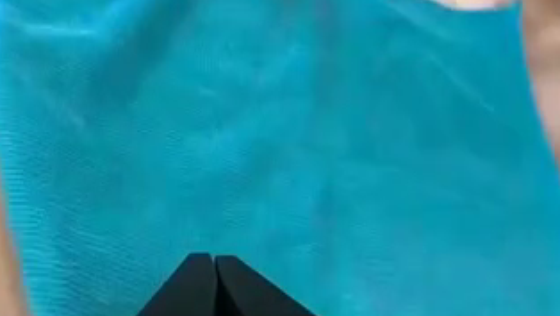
Question: what depth is the spot at (x=13, y=133) at
Measure in cm. Tell me briefly.
Answer: It's about 19cm away.

Question: Give me the depth of the spot at (x=65, y=313). Measure in cm. Tell me briefly.
Answer: Close to 16cm.

Question: Say the depth of the spot at (x=66, y=172). Measure in cm. Tell me briefly.
Answer: Its depth is about 19cm.

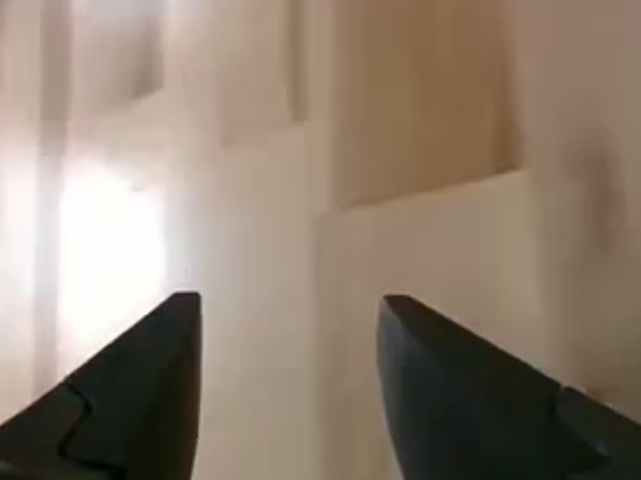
Question: what depth is the spot at (x=463, y=335) at
Measure in cm. Tell me briefly.
Answer: It's about 9cm away.

Question: Give me the depth of the spot at (x=23, y=60). Measure in cm. Tell me briefly.
Answer: Close to 23cm.

Question: Say the depth of the spot at (x=523, y=190). Measure in cm. Tell me briefly.
Answer: Its depth is about 12cm.

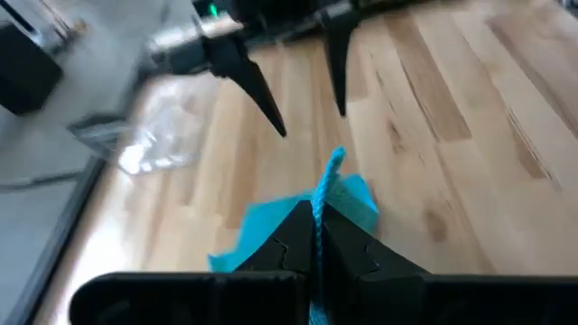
Question: what depth is the spot at (x=14, y=34) at
Measure in cm. Tell me briefly.
Answer: It's about 251cm away.

Question: Give me the depth of the spot at (x=300, y=153). Measure in cm. Tell me briefly.
Answer: Close to 38cm.

Question: Say the depth of the spot at (x=19, y=162). Measure in cm. Tell me briefly.
Answer: Its depth is about 218cm.

